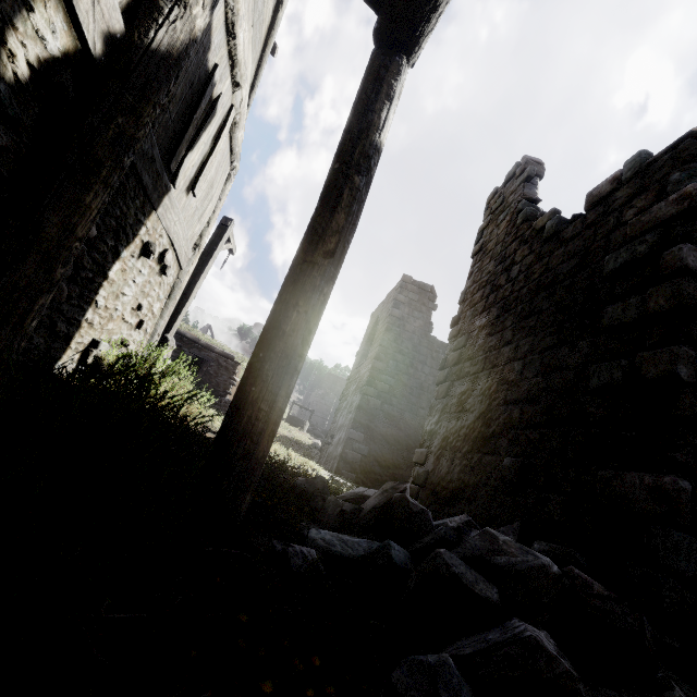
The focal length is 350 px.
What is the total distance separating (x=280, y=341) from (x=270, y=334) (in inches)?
4.1

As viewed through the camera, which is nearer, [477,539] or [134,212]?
[477,539]

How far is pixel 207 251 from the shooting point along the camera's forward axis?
9.00 meters

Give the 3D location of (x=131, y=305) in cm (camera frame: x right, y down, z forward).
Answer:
(-338, -67, 542)

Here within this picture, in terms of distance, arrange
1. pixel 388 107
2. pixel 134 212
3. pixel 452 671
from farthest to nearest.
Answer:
pixel 134 212 → pixel 388 107 → pixel 452 671

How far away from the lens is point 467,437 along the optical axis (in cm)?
661

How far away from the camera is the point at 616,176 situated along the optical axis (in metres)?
5.38

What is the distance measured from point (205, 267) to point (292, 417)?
21.8 m

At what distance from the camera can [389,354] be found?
1670 centimetres

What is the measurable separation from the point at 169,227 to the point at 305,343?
13.0 feet

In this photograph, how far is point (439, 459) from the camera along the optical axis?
737 cm

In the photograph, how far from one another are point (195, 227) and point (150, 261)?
5.60 ft

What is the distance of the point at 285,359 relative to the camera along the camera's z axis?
2779 mm

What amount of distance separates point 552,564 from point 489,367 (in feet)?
15.6

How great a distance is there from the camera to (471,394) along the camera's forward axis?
7152mm

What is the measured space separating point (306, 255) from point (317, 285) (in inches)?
11.1

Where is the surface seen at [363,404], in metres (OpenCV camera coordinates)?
(0.67, 2.55, 15.83)

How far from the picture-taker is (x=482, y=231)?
10438 millimetres

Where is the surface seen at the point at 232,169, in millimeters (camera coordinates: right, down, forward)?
(-2527, -3904, 7594)

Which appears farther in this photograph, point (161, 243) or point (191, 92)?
point (161, 243)

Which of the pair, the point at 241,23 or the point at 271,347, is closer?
the point at 271,347

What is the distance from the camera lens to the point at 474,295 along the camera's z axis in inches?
360

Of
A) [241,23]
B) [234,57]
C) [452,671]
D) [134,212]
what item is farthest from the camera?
[234,57]
